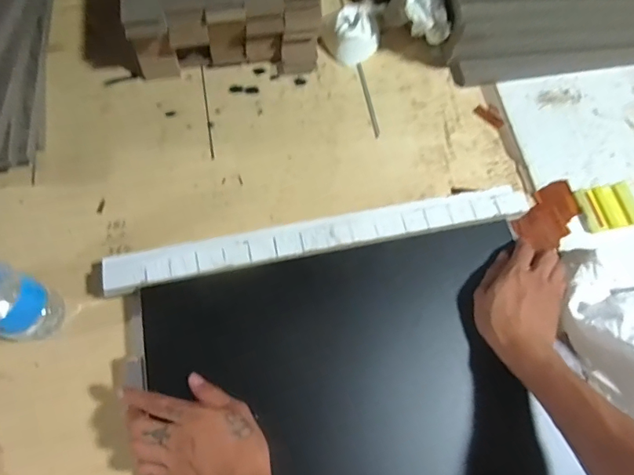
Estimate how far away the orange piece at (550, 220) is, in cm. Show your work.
Edge pixels: (566, 180), (521, 239)
Actual size ~ 10.0 cm
Apparent size = sqrt((566 - 521)**2 + (239 - 180)**2) = 74 px
Focal length ~ 440 px
Depth = focal length * actual size / apparent size = 440 * 10.0 / 74 = 59.5 cm
